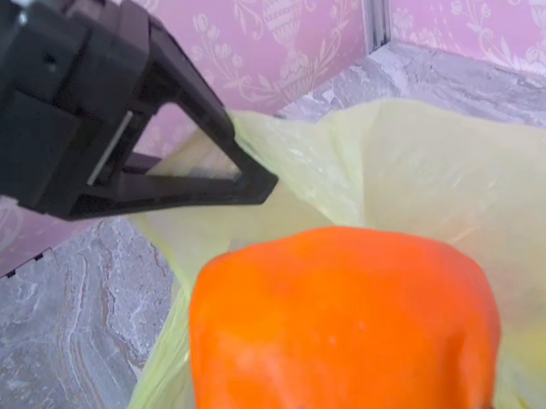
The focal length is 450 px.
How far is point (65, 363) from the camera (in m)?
0.39
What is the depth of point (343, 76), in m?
0.75
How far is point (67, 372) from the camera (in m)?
0.38
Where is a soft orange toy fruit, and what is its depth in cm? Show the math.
Pixel: (344, 323)
Opposite edges: (195, 390), (493, 390)
Size in pixels = 493 - 195 = 298 px
Real size ~ 4.8 cm
Distance from the camera = focal length * real size / size in pixels = 450 * 4.8 / 298 = 7.2 cm
